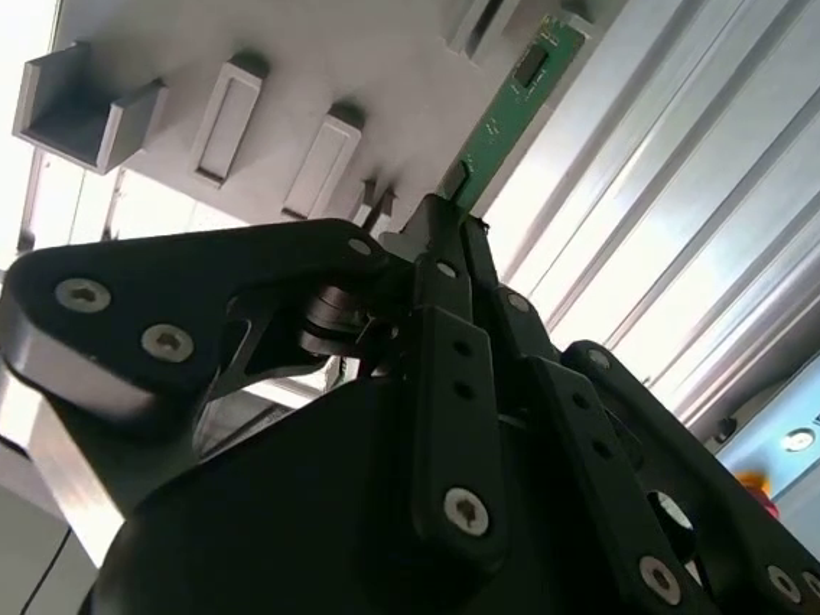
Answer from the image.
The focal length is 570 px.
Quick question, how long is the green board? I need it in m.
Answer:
~0.056 m
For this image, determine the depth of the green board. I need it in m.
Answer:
~0.156 m
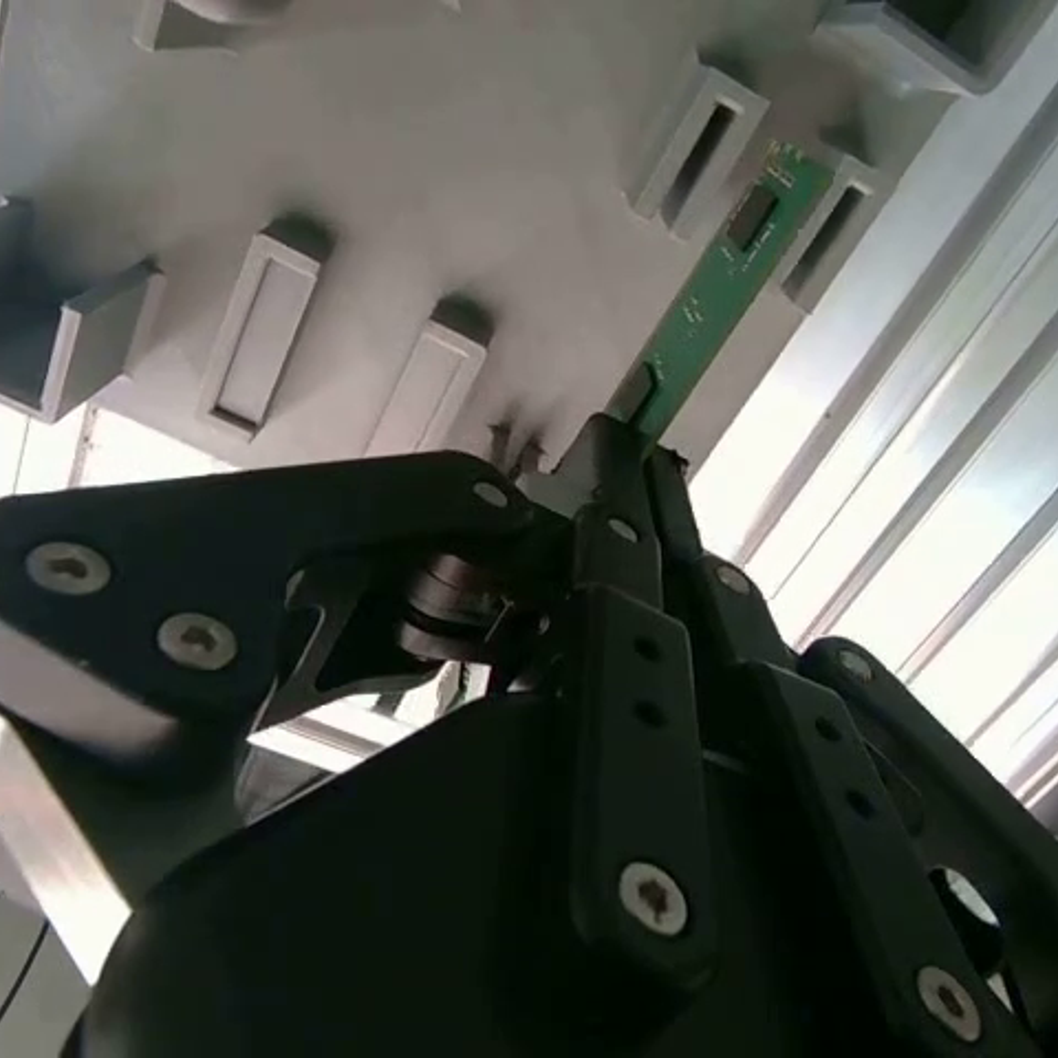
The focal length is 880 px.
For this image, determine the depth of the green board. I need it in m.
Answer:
~0.152 m
